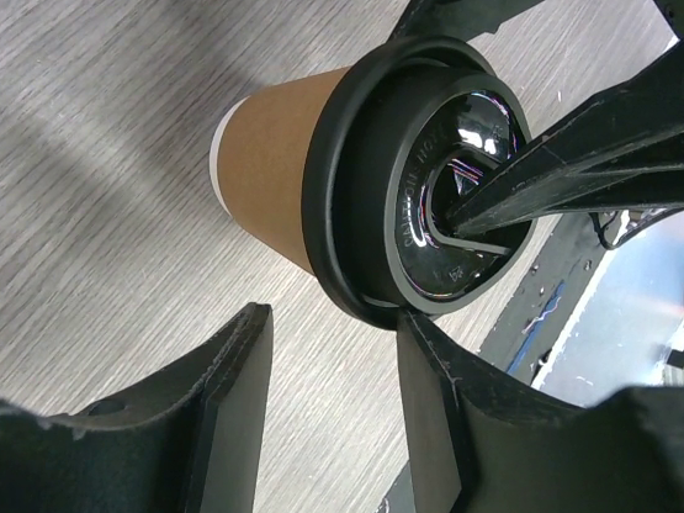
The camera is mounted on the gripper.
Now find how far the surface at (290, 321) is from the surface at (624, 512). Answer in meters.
0.213
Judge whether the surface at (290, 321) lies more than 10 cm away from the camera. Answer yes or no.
yes
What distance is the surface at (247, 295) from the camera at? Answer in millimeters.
224
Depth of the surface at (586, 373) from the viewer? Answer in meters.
0.539
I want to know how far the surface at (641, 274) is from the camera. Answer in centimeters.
58.9
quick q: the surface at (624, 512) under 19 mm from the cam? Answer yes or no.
no
